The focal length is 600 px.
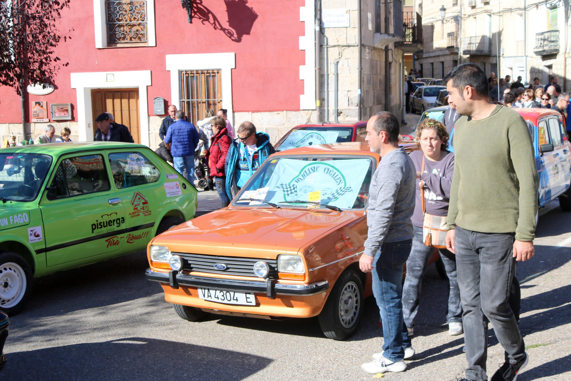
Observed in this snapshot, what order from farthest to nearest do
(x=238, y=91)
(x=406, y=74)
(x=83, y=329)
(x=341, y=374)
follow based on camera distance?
(x=406, y=74), (x=238, y=91), (x=83, y=329), (x=341, y=374)

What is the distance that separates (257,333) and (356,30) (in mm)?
11619

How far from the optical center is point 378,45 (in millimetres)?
18190

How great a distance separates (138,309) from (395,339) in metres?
2.79

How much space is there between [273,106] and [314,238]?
1122 centimetres

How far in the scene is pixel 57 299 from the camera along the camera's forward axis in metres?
6.36

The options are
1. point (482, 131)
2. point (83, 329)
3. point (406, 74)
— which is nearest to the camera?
point (482, 131)

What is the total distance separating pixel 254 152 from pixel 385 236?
13.4 feet

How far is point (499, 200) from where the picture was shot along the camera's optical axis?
3513mm

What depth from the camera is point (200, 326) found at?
17.5ft

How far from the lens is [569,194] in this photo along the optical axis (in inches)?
390

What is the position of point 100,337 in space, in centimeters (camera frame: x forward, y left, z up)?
(515, 159, -126)

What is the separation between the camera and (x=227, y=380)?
13.7ft

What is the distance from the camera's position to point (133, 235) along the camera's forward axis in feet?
23.0

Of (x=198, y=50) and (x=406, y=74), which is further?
(x=406, y=74)

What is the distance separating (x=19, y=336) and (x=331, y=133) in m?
6.20

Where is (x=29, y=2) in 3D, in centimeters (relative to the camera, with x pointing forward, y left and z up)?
(1049, 448, 328)

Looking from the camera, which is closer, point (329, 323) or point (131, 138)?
point (329, 323)

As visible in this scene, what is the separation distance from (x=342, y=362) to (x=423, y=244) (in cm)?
120

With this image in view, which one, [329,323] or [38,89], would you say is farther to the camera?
[38,89]

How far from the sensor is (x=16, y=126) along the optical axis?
16.6 m

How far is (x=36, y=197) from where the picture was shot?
20.1 ft

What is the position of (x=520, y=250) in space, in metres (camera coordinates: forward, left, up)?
(3.37, -1.32, -0.34)
